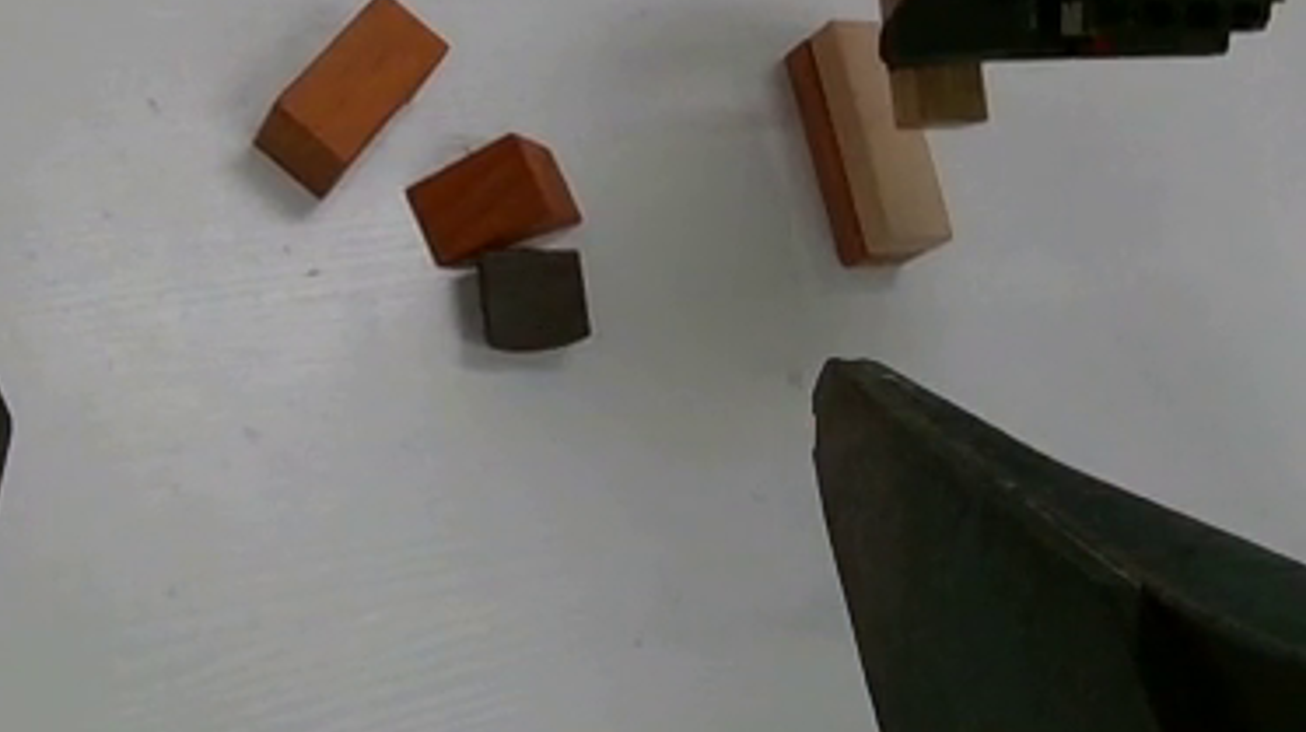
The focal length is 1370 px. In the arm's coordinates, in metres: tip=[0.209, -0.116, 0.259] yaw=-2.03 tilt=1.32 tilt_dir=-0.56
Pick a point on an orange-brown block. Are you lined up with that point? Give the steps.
Orange-brown block: pixel (341, 103)
Spot straight below the gripper: (114, 655)
Offset right in the picture: about 0.050 m
Offset up in the picture: about 0.162 m
Picture right, in the arm's axes = (cos(yaw), sin(yaw)) = (cos(-2.03), sin(-2.03)) = (-0.443, -0.896)
Picture up, in the arm's axes = (-sin(yaw), cos(yaw)) = (0.896, -0.443)
Move = offset right * picture right + offset up * picture up = 0.050 * (-0.443, -0.896) + 0.162 * (0.896, -0.443) = (0.123, -0.117) m
New position = tip + move = (0.209, -0.116) + (0.123, -0.117) = (0.332, -0.233) m
Length of the move = sqrt(0.123^2 + (-0.117)^2) = 0.170 m
Lined up (within 0.02 m)? 0.170 >= 0.02, so no
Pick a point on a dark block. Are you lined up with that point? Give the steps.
Dark block: pixel (533, 288)
Spot straight below the gripper: (114, 655)
Offset right in the picture: about 0.119 m
Offset up in the picture: about 0.115 m
Picture right, in the arm's axes = (cos(yaw), sin(yaw)) = (cos(-2.03), sin(-2.03)) = (-0.443, -0.896)
Picture up, in the arm's axes = (-sin(yaw), cos(yaw)) = (0.896, -0.443)
Move = offset right * picture right + offset up * picture up = 0.119 * (-0.443, -0.896) + 0.115 * (0.896, -0.443) = (0.050, -0.158) m
New position = tip + move = (0.209, -0.116) + (0.050, -0.158) = (0.259, -0.274) m
Length of the move = sqrt(0.050^2 + (-0.158)^2) = 0.166 m
Lined up (within 0.02 m)? 0.166 >= 0.02, so no
